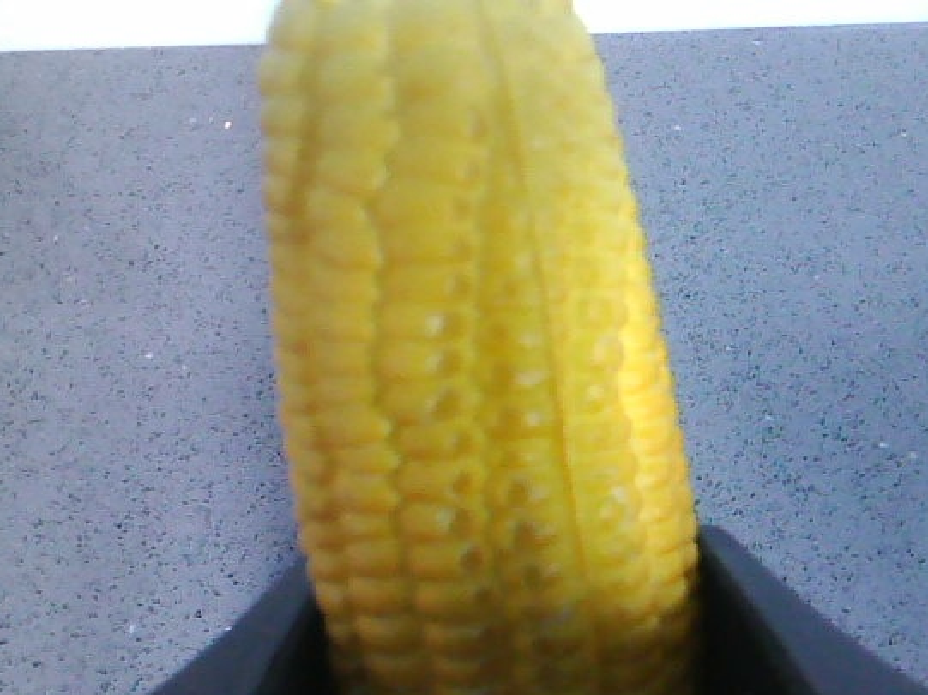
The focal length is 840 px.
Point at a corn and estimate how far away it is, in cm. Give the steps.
Position in the image: (479, 410)
Opposite edges: (283, 426), (671, 397)
Size in the image = sqrt((671 - 283)**2 + (426 - 397)**2) = 389 px
Real size ~ 4.2 cm
Depth = focal length * real size / size in the image = 840 * 4.2 / 389 = 9.1 cm
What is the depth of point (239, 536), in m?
0.371
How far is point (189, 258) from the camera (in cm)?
42.0
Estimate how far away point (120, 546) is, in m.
0.367
